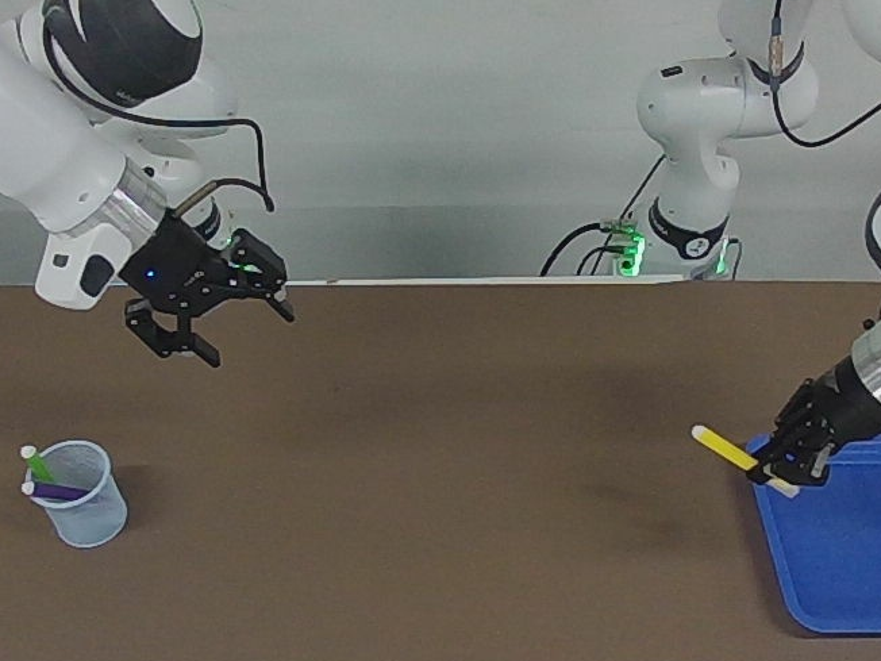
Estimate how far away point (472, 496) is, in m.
1.032
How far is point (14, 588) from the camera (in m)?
0.946
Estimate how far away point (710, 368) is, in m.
1.151
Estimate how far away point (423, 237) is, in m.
1.979
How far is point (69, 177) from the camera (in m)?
0.615
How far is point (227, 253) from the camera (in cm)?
73.9
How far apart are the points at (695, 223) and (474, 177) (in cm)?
70.0
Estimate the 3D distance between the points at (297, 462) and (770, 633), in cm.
59.6
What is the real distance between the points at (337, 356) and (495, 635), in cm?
46.2
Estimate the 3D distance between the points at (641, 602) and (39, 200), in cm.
72.4
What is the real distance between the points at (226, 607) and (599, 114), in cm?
131.8
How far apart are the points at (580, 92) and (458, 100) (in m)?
0.248
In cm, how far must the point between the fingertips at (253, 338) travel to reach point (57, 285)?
20.7
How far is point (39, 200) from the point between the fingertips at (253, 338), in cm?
24.7
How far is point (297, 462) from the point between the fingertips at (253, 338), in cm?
26.1
